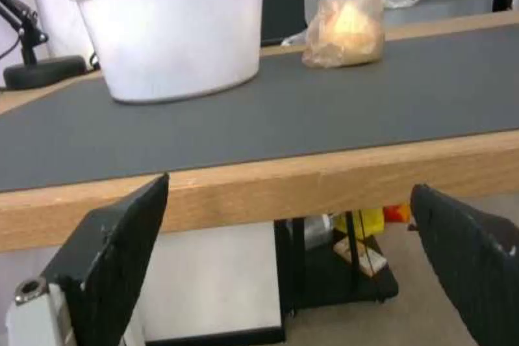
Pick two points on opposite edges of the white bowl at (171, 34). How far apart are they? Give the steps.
True size ~ 19.1 cm
Edges: (92, 41), (260, 28)
Apparent size = sqrt((260 - 92)**2 + (41 - 28)**2) = 169 px
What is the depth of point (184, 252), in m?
1.042
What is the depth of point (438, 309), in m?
1.154
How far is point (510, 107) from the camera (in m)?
0.232
